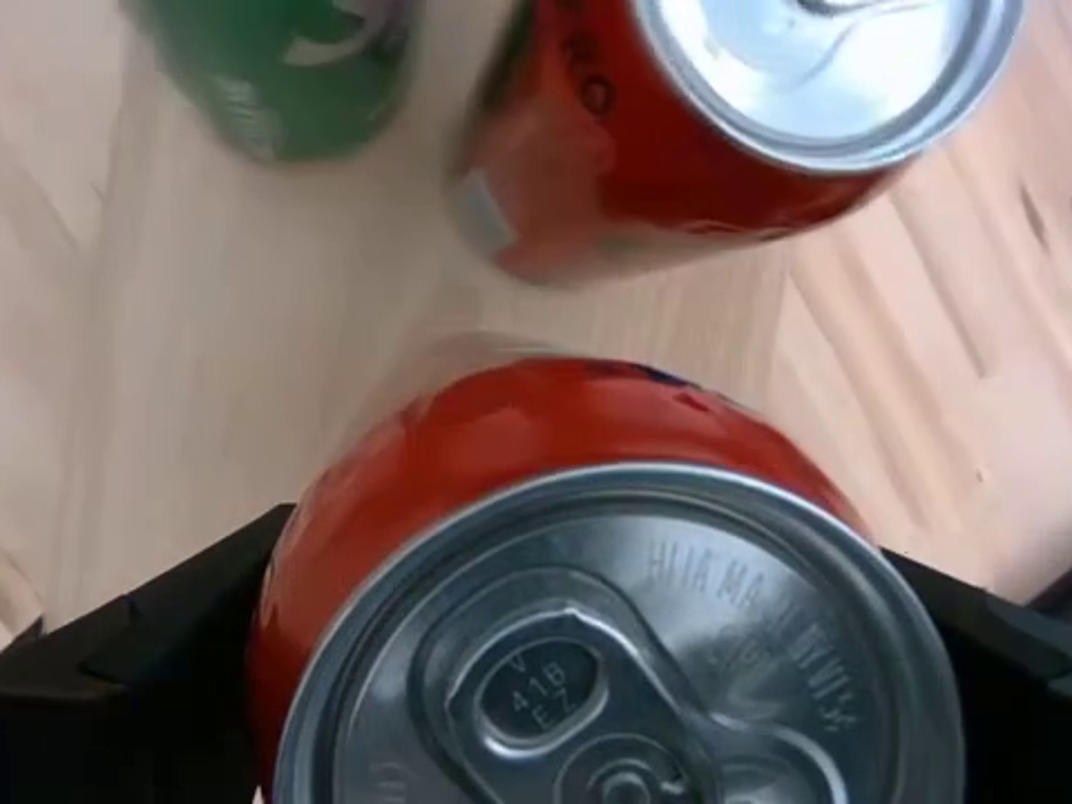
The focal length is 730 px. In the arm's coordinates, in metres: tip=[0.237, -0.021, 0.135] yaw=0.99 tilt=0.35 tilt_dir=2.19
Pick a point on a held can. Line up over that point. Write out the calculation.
Held can: pixel (630, 648)
Spot straight below the gripper: (540, 531)
Offset right in the image ≈ -0.003 m
Offset up in the image ≈ -0.002 m
Image right, in the arm's axes = (cos(yaw), sin(yaw)) = (cos(0.99), sin(0.99)) = (0.549, 0.836)
Image up, in the arm's axes = (-sin(yaw), cos(yaw)) = (-0.836, 0.549)
Move = offset right · image right + offset up · image up = -0.003 · (0.549, 0.836) + (-0.002) · (-0.836, 0.549) = (0.000, -0.004) m
Goal = tip + move = (0.237, -0.021) + (0.000, -0.004) = (0.237, -0.025) m
Length of the move = √(0.000² + (-0.004)²) = 0.004 m
Lined up to begin with (within 0.02 m)? 0.004 < 0.02, so yes
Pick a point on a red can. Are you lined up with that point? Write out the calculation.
Red can: pixel (722, 112)
Spot straight below the gripper: (540, 531)
Offset right in the image ≈ 0.016 m
Offset up in the image ≈ 0.055 m
Image right, in the arm's axes = (cos(yaw), sin(yaw)) = (cos(0.99), sin(0.99)) = (0.549, 0.836)
Image up, in the arm's axes = (-sin(yaw), cos(yaw)) = (-0.836, 0.549)
Move = offset right · image right + offset up · image up = 0.016 · (0.549, 0.836) + 0.055 · (-0.836, 0.549) = (-0.037, 0.044) m
Goal = tip + move = (0.237, -0.021) + (-0.037, 0.044) = (0.200, 0.023) m
Length of the move = √((-0.037)² + 0.044²) = 0.057 m
Lined up (within 0.02 m)? 0.057 ≥ 0.02, so no
